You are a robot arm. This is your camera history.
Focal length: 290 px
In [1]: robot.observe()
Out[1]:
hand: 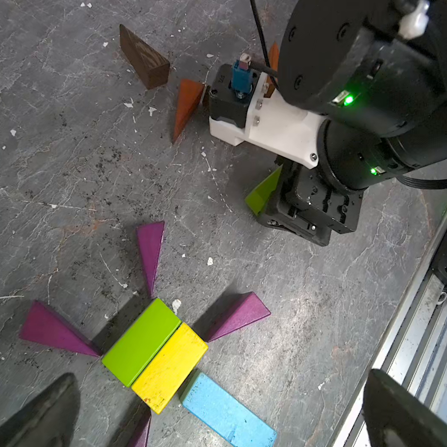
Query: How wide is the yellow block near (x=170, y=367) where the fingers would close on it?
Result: 2.9 cm
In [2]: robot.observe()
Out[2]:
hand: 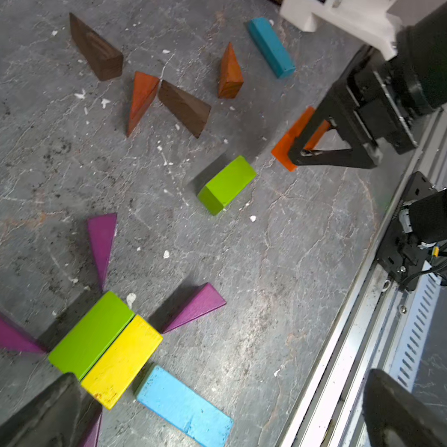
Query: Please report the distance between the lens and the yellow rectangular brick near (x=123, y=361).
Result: 22.1 cm
